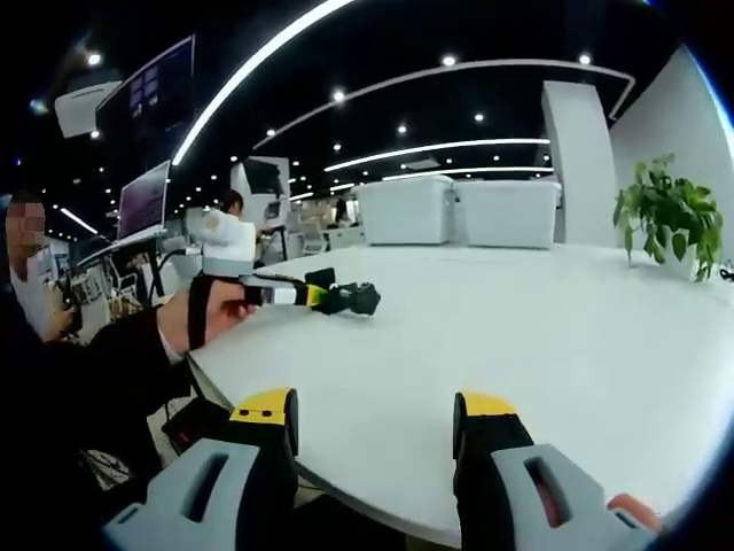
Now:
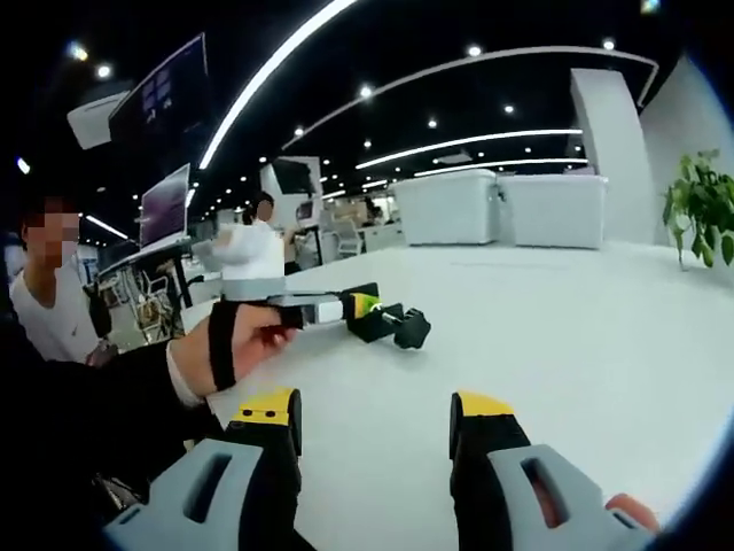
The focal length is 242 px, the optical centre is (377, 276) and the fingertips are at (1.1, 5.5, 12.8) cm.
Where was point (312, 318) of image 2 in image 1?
[269, 299]
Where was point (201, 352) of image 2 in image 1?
[181, 318]
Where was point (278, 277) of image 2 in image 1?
[249, 260]
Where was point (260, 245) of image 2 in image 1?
[237, 232]
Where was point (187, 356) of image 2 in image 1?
[170, 321]
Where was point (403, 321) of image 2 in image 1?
[358, 293]
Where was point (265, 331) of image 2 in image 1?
[231, 304]
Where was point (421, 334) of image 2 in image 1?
[372, 303]
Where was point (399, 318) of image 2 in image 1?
[354, 292]
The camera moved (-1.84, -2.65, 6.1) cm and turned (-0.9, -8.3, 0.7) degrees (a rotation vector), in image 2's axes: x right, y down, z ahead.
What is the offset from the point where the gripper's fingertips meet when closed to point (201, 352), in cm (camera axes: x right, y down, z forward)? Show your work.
Same point in image 1: (181, 318)
Lens distortion: too large to triangulate
Estimated depth ≈ 16.1 cm
Right of the camera ≈ -15.3 cm
Down from the camera ≈ 6.7 cm
Offset = (right, down, depth) - fingertips = (-15.3, 6.7, 16.1) - (1.1, 5.5, 12.8) = (-16.4, 1.2, 3.3) cm
Would closing now pinch that exact spot? no
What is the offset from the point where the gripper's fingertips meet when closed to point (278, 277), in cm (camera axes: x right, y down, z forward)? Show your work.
Same point in image 1: (249, 260)
Lens distortion: too large to triangulate
Estimated depth ≈ 21.6 cm
Right of the camera ≈ -9.4 cm
Down from the camera ≈ 0.1 cm
Offset = (right, down, depth) - fingertips = (-9.4, 0.1, 21.6) - (1.1, 5.5, 12.8) = (-10.5, -5.4, 8.8) cm
Would closing now pinch that exact spot? no
